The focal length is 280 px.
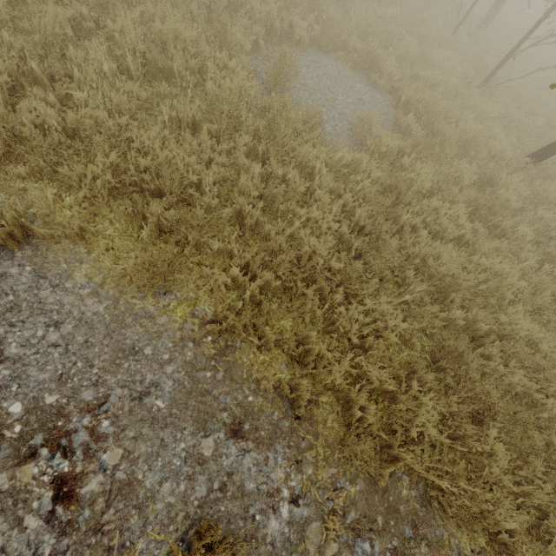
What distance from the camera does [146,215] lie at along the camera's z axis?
9.96 feet

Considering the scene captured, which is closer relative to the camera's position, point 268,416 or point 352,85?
point 268,416

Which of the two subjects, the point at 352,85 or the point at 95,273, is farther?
the point at 352,85

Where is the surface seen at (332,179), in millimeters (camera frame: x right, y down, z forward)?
(813, -1477, 4164)

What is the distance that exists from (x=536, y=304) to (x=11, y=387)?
6.50 m

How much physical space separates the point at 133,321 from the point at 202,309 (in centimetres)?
67

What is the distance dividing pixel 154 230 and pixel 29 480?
89.7 inches

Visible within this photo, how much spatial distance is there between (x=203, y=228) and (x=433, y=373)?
10.3 feet

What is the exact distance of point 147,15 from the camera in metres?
4.29

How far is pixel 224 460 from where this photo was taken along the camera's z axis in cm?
243

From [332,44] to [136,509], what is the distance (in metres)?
8.99

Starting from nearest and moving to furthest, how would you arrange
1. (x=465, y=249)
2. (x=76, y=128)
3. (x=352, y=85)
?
(x=76, y=128)
(x=465, y=249)
(x=352, y=85)

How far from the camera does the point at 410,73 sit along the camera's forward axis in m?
7.50

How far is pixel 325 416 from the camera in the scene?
2.88 m

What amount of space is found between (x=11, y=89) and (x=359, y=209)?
15.2ft

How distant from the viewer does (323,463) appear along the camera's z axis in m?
2.59

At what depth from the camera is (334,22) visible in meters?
7.04

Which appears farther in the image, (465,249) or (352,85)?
(352,85)

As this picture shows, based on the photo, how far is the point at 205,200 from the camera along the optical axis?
327cm

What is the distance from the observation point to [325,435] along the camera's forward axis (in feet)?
9.15

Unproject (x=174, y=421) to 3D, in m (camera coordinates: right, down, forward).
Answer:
(-0.91, 1.26, 2.44)

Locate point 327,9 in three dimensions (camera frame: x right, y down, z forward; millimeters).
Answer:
(1285, -7039, 7277)

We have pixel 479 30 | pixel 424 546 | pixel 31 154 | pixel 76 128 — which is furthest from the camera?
pixel 479 30
